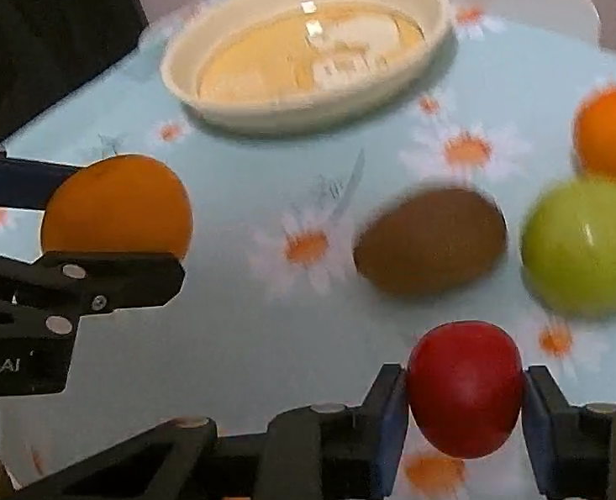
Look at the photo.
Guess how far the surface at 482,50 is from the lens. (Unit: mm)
398 mm, roughly.
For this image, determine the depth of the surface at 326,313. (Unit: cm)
27.8 cm, roughly.
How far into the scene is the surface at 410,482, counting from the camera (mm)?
That's 214 mm.
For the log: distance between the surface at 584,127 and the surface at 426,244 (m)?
They're about 0.101 m apart.
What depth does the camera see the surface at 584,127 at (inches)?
The camera is 10.7 in from the surface at 584,127.
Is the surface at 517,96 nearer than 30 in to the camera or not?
Yes
